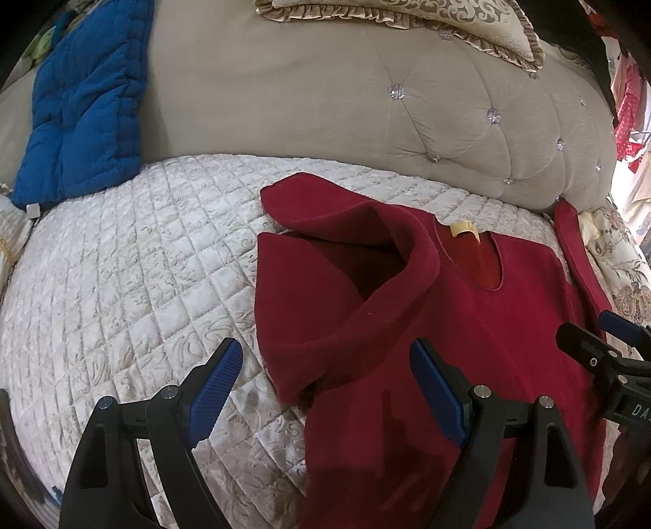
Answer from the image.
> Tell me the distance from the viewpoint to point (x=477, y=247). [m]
Relative to the camera, point (x=477, y=247) sits at a depth of 0.252 m.
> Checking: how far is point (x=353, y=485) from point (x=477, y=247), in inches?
The distance from point (x=353, y=485) to point (x=477, y=247) is 10.5 in.
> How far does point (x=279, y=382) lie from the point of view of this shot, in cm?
Relative to the camera, point (x=279, y=382) sits at a depth of 13.7 cm.
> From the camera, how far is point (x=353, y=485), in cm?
Point (x=353, y=485) is at a depth of 10.8 cm.
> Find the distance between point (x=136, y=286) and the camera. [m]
The camera sees point (x=136, y=286) at a depth of 0.197 m.
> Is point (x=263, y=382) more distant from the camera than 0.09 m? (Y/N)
Y
